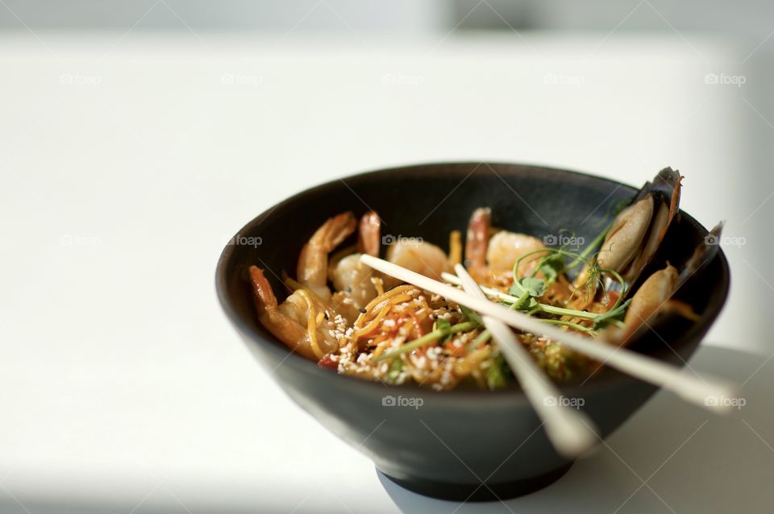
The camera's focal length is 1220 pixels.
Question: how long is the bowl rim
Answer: It's 0.184 m long.

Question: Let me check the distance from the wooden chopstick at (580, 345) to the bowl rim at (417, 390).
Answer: Somewhere around 0.062 m.

